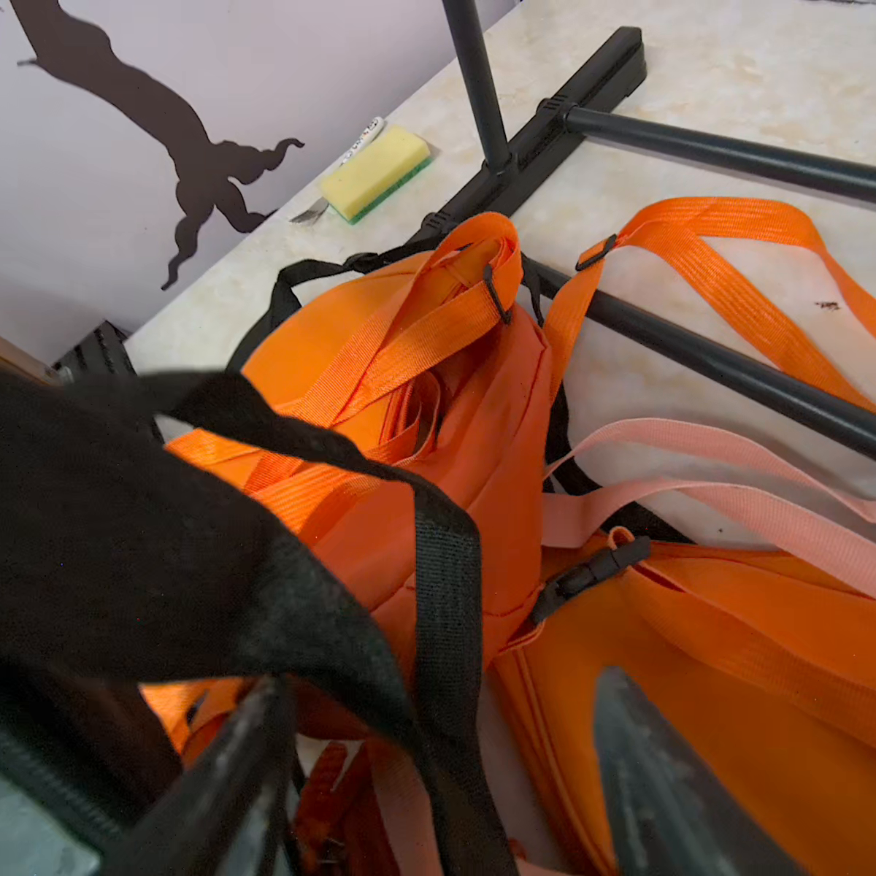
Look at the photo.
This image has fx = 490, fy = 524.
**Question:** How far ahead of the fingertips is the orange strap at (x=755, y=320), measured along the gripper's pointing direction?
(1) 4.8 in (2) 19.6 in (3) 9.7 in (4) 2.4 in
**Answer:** 3

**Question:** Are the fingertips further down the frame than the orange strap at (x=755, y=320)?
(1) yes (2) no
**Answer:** 1

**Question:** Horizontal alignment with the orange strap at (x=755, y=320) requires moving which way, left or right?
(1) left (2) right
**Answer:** 2

